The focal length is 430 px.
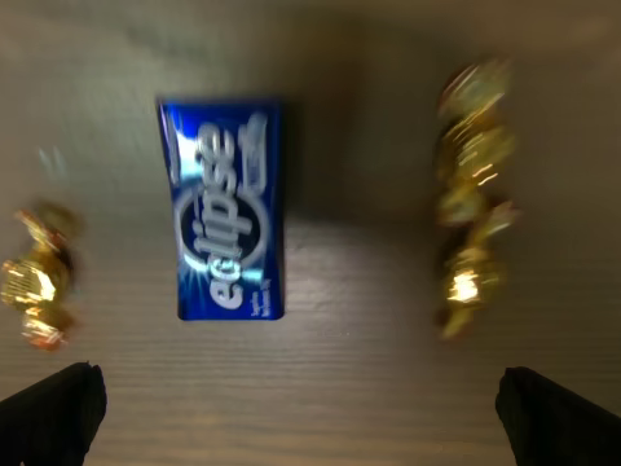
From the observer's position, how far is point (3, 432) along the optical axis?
6.4 cm

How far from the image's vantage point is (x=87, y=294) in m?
0.169

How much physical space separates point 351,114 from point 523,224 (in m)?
0.083

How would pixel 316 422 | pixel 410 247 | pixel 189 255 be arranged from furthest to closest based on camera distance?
pixel 316 422, pixel 410 247, pixel 189 255

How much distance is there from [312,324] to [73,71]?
5.12 inches

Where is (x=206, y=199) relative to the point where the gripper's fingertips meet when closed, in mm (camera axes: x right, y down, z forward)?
(-33, -42, 38)

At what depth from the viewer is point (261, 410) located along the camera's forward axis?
191 mm

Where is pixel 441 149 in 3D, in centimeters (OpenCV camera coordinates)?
(4.9, -3.1, 15.8)

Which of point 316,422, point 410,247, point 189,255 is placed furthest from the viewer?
point 316,422

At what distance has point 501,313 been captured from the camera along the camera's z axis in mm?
182

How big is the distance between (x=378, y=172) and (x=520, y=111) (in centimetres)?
5.7

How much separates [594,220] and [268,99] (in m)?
0.138

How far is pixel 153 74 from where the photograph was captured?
0.481 feet

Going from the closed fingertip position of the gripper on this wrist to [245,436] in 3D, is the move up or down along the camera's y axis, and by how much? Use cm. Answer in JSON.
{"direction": "down", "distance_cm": 6.3}

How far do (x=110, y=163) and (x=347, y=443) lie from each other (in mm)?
161

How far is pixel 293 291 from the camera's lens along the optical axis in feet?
0.571

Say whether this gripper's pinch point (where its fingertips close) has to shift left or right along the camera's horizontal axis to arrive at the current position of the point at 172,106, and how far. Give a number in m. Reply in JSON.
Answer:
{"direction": "left", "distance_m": 0.042}

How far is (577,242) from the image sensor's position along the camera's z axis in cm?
17.4

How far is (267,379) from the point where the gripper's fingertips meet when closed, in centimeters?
9.5

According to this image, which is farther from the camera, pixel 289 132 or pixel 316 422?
pixel 316 422

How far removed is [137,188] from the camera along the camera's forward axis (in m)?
0.158

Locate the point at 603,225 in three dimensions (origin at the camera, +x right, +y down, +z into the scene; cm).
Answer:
(11.9, -0.3, 17.3)

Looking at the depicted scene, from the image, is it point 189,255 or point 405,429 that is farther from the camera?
point 405,429

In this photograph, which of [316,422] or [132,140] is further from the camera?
[316,422]

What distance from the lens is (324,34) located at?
146 mm

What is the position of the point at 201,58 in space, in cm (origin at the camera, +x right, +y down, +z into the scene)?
(-3.8, -6.0, 14.6)

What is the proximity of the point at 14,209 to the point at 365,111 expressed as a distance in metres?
0.136
